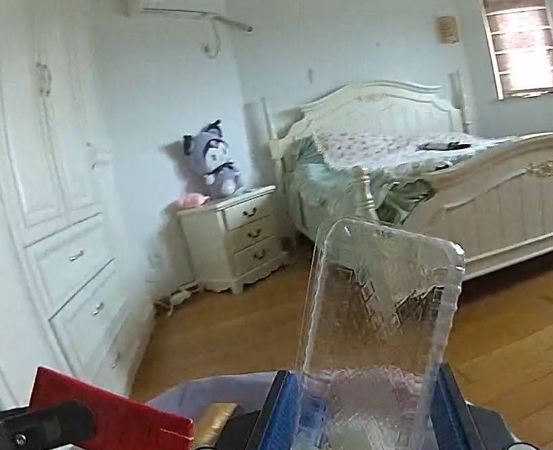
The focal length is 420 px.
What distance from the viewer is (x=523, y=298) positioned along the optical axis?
1.567 m

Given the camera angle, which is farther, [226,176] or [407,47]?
[407,47]

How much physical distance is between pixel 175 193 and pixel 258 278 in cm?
84.3

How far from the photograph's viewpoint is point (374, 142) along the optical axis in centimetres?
330.3

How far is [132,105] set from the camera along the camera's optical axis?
2673 mm

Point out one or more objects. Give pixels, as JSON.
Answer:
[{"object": "clear plastic tray", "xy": [367, 367]}]

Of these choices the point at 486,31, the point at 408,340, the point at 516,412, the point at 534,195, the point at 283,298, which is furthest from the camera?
the point at 486,31

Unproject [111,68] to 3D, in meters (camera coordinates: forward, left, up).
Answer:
(2.537, 1.152, 1.070)

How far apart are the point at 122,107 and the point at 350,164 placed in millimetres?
1708

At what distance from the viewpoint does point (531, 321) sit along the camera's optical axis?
1.370m

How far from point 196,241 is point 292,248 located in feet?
2.639

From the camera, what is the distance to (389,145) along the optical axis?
3279 mm

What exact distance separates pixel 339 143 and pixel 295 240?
852mm

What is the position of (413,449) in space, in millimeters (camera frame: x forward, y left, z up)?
(96, -35, -61)

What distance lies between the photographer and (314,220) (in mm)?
2558

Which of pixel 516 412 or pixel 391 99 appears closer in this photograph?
pixel 516 412

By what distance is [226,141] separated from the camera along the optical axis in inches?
128.46

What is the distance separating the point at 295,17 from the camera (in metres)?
3.393
